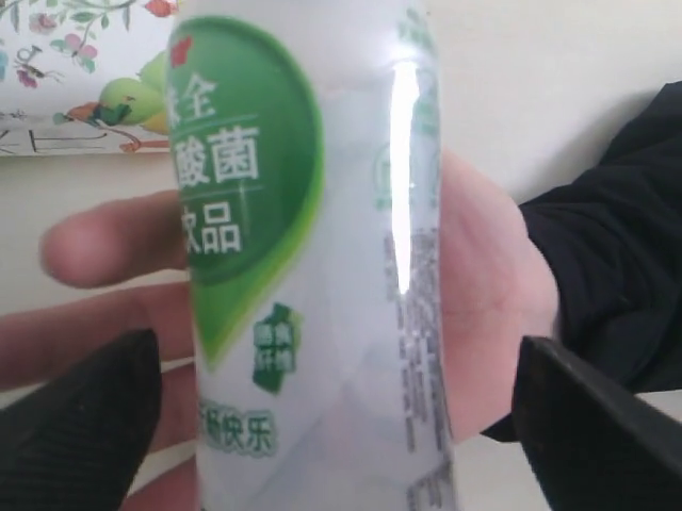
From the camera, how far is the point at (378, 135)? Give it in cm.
About 8.8 centimeters.

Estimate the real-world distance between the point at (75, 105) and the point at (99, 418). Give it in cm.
About 12.9 centimeters.

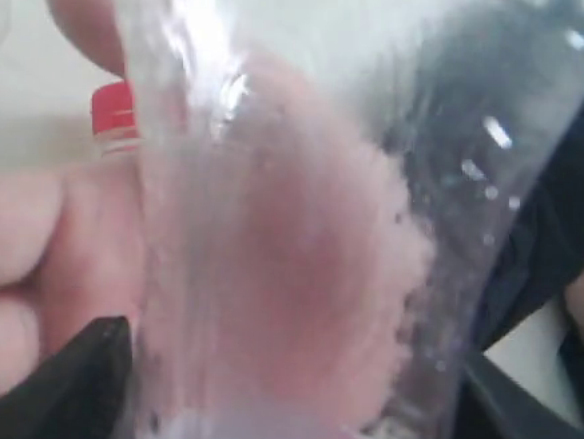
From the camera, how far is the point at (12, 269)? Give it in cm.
About 13.7 centimeters.

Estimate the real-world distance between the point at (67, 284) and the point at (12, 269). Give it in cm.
About 1.4 centimeters.

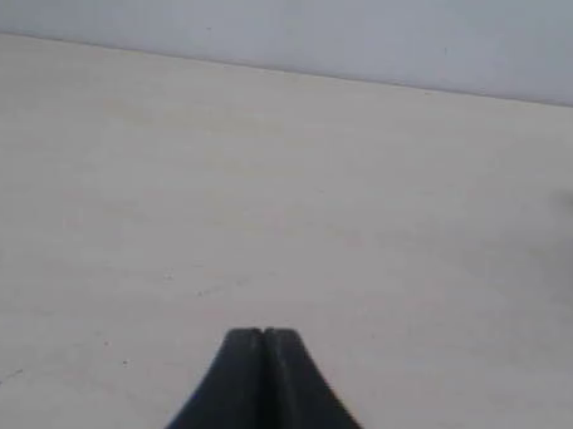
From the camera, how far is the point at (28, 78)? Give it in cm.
About 56.5 centimeters.

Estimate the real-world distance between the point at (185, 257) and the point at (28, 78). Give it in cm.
About 28.5 centimeters.

